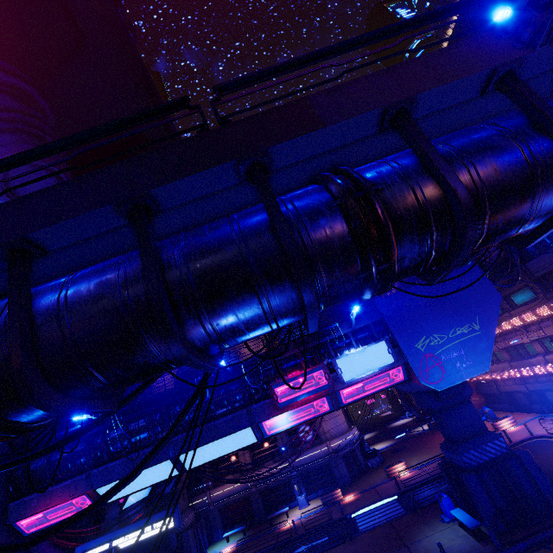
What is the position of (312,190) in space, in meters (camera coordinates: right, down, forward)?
(0.46, -1.09, 3.52)

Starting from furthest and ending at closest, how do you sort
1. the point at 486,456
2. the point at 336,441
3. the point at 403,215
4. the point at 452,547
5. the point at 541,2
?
1. the point at 336,441
2. the point at 486,456
3. the point at 452,547
4. the point at 541,2
5. the point at 403,215

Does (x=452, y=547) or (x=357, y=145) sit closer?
(x=357, y=145)

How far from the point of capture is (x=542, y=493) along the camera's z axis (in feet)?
49.9

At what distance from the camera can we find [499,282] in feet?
84.4

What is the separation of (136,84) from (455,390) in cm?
6514

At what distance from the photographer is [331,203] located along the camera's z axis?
130 inches

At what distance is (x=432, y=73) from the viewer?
140 inches

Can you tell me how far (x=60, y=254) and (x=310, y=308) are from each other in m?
3.43

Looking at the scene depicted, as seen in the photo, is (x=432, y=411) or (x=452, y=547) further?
(x=432, y=411)

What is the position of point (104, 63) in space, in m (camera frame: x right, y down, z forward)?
(-28.34, -35.19, 45.69)

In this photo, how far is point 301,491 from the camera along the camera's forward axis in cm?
3138

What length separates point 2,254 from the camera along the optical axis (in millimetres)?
3248

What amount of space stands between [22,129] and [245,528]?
4531 centimetres

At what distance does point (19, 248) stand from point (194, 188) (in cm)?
216

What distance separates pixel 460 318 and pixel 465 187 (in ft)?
56.7

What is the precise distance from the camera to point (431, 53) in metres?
3.73

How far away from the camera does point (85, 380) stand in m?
3.20

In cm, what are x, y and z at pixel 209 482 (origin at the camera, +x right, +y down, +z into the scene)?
(-789, 2427, 3256)

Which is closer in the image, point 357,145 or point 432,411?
point 357,145

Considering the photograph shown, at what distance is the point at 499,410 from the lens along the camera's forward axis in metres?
35.4

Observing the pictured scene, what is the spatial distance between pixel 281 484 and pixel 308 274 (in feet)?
125

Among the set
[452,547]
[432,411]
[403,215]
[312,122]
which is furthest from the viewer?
[432,411]
